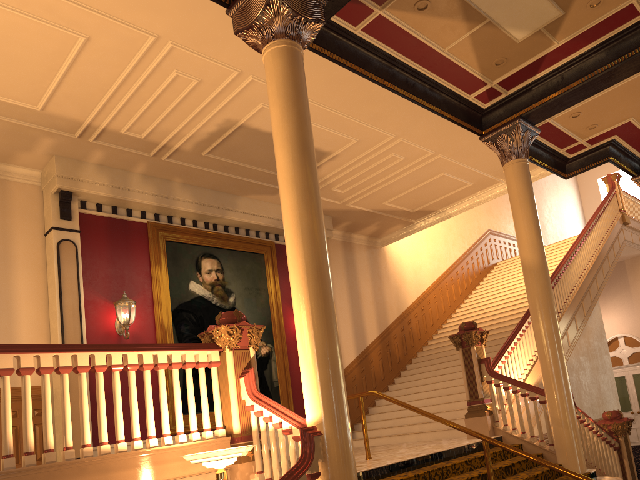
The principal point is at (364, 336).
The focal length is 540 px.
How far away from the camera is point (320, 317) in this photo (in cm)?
435

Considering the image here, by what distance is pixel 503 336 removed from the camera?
39.1 feet

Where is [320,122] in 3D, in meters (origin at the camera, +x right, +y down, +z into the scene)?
(-0.64, -3.07, 7.78)

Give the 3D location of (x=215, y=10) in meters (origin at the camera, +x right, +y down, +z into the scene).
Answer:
(-1.52, -3.28, 5.47)

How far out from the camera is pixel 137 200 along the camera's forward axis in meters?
8.36

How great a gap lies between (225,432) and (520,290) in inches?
409

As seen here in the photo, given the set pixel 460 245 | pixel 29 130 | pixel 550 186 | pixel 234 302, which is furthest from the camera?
pixel 550 186

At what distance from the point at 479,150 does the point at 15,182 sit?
7.22 metres

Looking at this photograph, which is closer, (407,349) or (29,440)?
(29,440)

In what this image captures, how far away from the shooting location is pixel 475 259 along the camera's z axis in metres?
16.6

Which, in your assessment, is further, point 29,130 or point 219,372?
point 29,130

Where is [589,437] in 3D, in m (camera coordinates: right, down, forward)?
(3.28, 1.44, 7.80)

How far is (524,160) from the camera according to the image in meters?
7.81

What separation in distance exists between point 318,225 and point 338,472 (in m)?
2.00

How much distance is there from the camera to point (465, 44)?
636 centimetres

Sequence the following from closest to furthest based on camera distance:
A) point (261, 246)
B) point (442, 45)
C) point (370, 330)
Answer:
point (442, 45)
point (261, 246)
point (370, 330)

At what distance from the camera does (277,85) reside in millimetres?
4652

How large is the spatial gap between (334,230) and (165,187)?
4.32m

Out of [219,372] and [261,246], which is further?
[261,246]

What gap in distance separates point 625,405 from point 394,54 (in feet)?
47.4

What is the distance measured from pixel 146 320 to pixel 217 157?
2726 mm

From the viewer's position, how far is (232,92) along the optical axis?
680 centimetres

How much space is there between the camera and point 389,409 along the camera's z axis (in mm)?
11493
